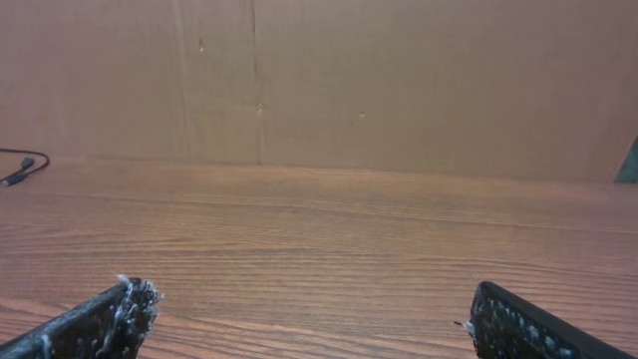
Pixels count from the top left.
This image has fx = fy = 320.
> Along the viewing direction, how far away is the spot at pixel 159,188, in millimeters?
557 millimeters.
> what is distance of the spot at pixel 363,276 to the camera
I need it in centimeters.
36.6 centimeters.
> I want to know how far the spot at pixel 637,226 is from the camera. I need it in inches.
18.0 inches.
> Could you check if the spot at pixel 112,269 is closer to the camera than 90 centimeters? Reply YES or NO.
YES.
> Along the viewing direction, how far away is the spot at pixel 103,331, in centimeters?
7.1 centimeters.
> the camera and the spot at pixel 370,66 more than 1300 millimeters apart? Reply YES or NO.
NO.
